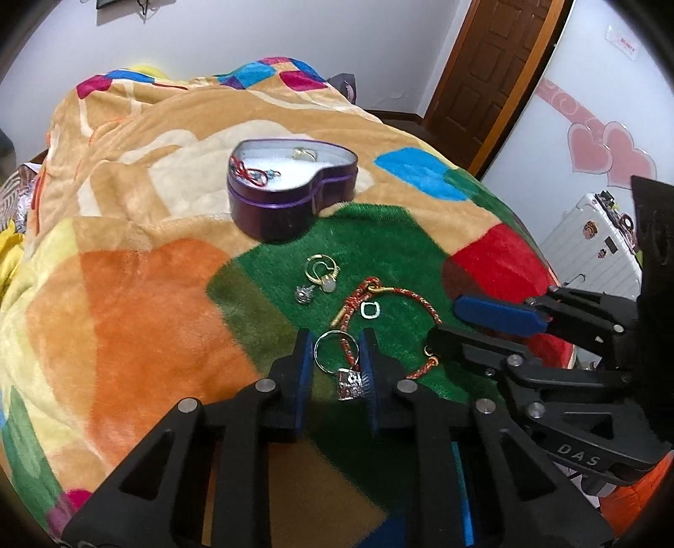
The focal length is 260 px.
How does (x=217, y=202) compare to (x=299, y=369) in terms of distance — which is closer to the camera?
(x=299, y=369)

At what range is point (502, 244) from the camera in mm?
191

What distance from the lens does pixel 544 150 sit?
71.6 centimetres

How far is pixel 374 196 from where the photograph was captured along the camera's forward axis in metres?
0.203

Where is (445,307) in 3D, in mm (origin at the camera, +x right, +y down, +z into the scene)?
(67, 22, 150)

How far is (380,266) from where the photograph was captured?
0.523 ft

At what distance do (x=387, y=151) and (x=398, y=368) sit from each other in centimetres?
24.4

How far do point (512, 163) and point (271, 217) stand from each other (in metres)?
1.185

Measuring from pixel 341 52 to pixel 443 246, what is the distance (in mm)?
1654

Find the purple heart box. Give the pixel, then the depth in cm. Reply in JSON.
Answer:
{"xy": [290, 211], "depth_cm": 14.6}

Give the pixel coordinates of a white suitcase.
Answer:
[589, 245]

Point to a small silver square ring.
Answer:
(369, 311)

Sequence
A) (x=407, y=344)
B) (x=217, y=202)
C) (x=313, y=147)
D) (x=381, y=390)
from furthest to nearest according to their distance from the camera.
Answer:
(x=313, y=147)
(x=217, y=202)
(x=407, y=344)
(x=381, y=390)

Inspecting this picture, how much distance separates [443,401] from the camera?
0.073 metres

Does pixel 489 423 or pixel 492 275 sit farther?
pixel 492 275

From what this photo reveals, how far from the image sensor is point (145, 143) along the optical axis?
0.642ft

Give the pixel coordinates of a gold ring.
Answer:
(304,151)

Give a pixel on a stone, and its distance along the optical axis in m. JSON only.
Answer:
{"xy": [349, 384], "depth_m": 0.110}

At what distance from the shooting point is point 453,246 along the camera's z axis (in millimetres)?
179

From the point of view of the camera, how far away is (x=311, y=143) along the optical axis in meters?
0.200

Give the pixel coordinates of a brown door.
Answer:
(484,63)

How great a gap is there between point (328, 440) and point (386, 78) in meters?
2.046

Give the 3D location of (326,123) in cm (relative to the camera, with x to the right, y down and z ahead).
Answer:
(-1.3, -18.2, 28.2)
